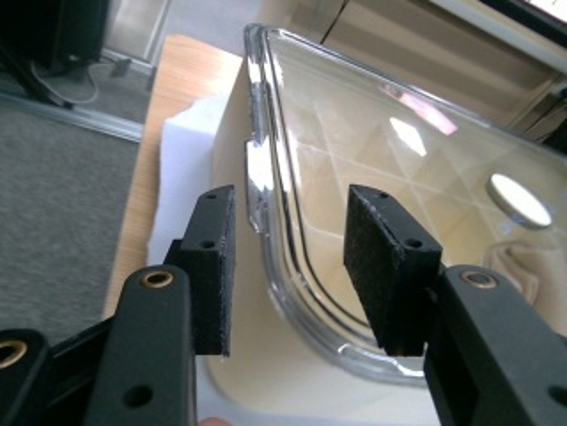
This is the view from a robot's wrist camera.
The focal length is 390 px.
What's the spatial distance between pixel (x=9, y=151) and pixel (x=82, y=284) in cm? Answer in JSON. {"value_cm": 45.0}
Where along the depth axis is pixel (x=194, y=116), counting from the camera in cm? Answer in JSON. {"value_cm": 27.5}
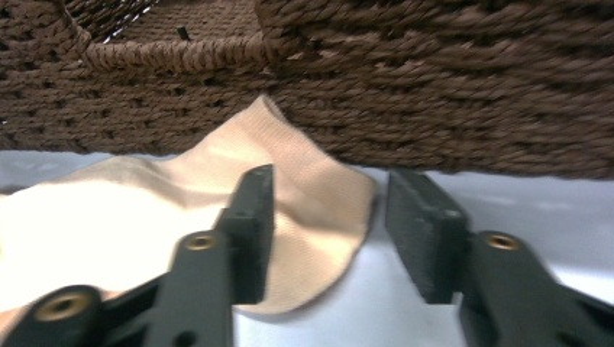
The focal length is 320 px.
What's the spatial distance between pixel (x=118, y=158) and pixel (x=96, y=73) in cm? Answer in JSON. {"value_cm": 4.2}
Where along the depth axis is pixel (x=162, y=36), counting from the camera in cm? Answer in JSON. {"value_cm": 29.5}
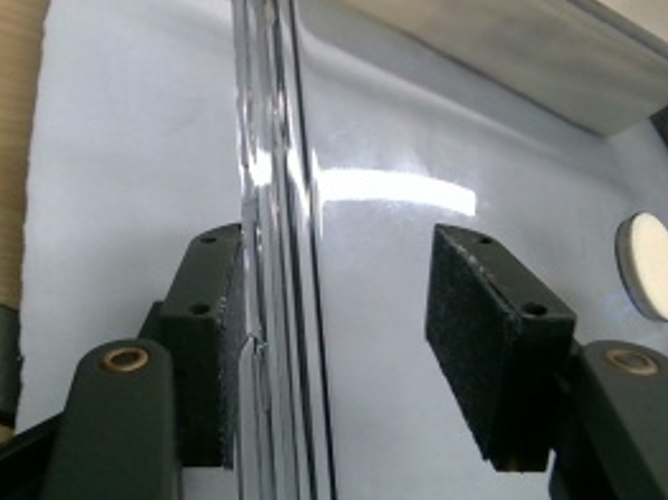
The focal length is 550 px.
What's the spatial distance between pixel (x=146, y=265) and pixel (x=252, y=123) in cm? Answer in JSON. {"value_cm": 5.9}
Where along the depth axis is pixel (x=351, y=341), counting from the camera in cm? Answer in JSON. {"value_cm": 14.4}
